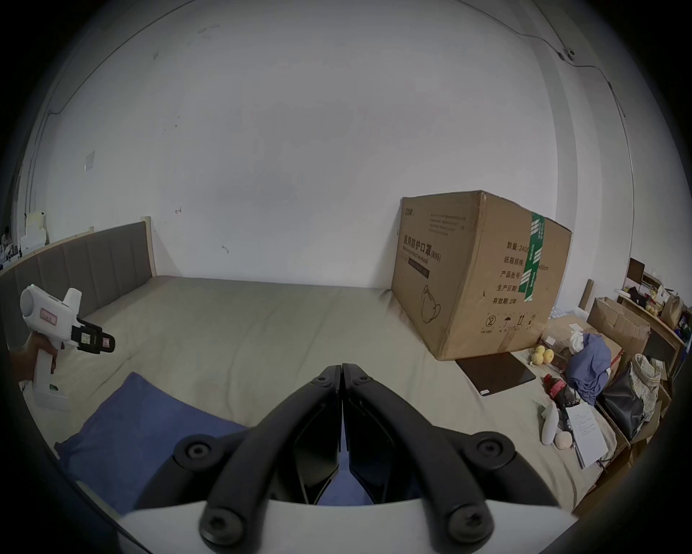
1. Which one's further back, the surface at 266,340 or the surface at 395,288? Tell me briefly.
I think the surface at 395,288.
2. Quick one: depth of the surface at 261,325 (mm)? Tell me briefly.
Somewhere near 646 millimeters.
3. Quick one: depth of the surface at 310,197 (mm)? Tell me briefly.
It's 947 millimeters away.
